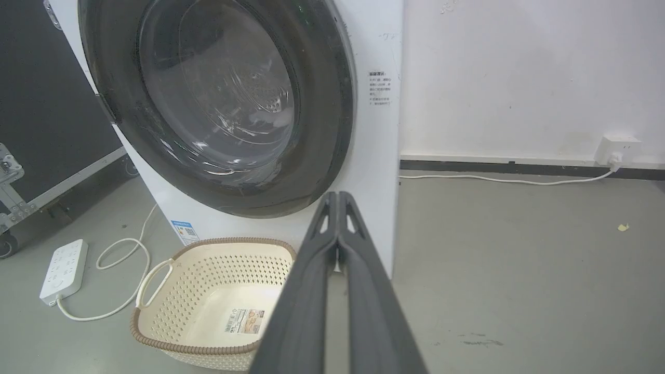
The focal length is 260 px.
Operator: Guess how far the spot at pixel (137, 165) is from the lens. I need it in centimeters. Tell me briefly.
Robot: Its depth is about 62.3 cm.
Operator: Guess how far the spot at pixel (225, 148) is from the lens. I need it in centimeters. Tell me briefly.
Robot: Its depth is about 55.7 cm.
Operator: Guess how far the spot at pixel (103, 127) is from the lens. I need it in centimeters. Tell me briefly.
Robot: Its depth is about 108.4 cm.
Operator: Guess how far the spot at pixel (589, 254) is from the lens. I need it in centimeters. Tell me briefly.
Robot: Its depth is about 66.3 cm.
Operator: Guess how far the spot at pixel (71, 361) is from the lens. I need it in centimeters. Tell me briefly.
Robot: Its depth is about 57.3 cm.
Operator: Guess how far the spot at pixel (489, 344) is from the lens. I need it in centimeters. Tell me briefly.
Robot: Its depth is about 53.5 cm.
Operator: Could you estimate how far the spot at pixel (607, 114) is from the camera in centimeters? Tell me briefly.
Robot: Roughly 77.1 cm.
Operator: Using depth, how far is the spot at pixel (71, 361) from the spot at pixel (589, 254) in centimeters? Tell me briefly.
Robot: Looks like 135.4 cm.
